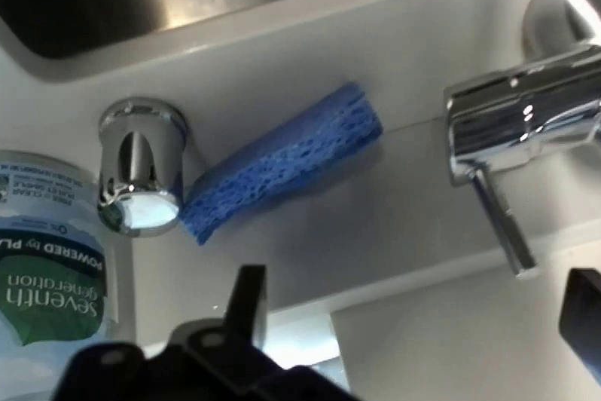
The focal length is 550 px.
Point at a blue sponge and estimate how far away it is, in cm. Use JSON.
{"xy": [284, 163], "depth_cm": 26.8}
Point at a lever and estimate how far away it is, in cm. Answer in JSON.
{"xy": [506, 221], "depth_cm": 24.4}
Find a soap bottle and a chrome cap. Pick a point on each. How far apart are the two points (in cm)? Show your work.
Soap bottle: at (27, 278), depth ≈ 25.9 cm
Chrome cap: at (143, 165), depth ≈ 27.4 cm
Gap in the image plane ≈ 7.4 cm
Depth gap = 27.4 - 25.9 = 1.5 cm
Straight-line distance = sqrt(gap in the image plane^2 + depth gap^2) = sqrt(7.4^2 + 1.5^2) = 7.6 cm
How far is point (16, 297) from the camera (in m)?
0.25
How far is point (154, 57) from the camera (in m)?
0.28
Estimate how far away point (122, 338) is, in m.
0.30
